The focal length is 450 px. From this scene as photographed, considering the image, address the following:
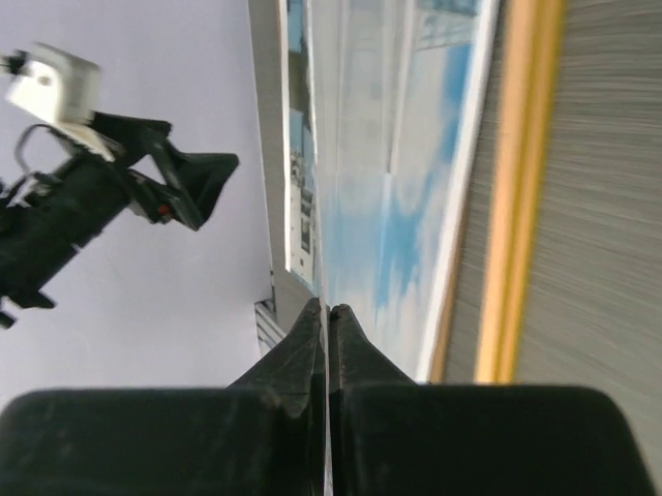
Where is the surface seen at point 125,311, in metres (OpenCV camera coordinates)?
(-0.326, 0.102, 0.713)

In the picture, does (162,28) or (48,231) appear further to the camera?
(162,28)

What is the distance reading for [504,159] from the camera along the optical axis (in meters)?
0.295

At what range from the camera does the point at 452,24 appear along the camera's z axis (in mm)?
315

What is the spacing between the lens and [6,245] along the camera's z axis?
313 millimetres

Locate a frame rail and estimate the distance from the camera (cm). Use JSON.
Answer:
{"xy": [516, 186], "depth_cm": 29.5}

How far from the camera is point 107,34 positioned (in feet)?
1.888

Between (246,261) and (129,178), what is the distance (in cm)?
46.3

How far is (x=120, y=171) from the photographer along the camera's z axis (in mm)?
346

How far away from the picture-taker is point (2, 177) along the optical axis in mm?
566

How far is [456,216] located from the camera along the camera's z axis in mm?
354

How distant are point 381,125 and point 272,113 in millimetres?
232

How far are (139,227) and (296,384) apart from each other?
67.1cm

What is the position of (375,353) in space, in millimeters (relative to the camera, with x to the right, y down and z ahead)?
(10, 23, 95)

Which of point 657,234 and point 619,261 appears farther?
point 619,261

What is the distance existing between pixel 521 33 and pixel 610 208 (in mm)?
117

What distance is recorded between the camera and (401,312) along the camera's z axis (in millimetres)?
445

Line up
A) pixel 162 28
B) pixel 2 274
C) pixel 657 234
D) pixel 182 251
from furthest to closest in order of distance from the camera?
pixel 182 251 → pixel 162 28 → pixel 2 274 → pixel 657 234
